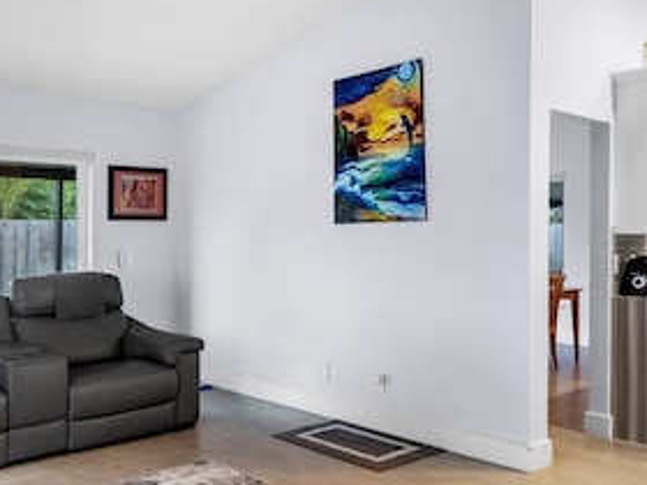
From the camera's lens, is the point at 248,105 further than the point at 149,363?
Yes

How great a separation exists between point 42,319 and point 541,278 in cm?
330

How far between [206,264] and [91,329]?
142cm

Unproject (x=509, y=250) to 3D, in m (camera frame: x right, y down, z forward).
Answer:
(1.02, 0.04, 4.09)

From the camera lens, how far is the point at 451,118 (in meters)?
4.37

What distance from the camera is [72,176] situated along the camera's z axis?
5.95 meters

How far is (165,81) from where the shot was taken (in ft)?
19.2

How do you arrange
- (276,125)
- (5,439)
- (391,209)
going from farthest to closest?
(276,125) > (391,209) > (5,439)

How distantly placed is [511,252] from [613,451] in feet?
4.70

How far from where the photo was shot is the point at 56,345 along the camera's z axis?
479cm

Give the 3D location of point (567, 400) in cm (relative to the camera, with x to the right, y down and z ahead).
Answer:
(186, 122, 569)

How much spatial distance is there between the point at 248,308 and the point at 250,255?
1.44 ft

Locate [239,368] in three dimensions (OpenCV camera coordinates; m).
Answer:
(-0.72, 1.05, 5.93)

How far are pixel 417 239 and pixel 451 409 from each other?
1.06 m

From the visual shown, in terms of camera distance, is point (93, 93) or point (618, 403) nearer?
point (618, 403)

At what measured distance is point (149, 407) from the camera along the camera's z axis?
4.58 metres

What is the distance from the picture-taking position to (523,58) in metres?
4.01

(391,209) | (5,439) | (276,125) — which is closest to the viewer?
(5,439)

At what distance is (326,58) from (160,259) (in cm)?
252

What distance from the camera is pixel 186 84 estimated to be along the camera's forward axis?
19.5ft

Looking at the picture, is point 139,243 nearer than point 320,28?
No

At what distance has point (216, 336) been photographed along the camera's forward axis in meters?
6.16

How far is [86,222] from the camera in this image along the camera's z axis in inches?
236
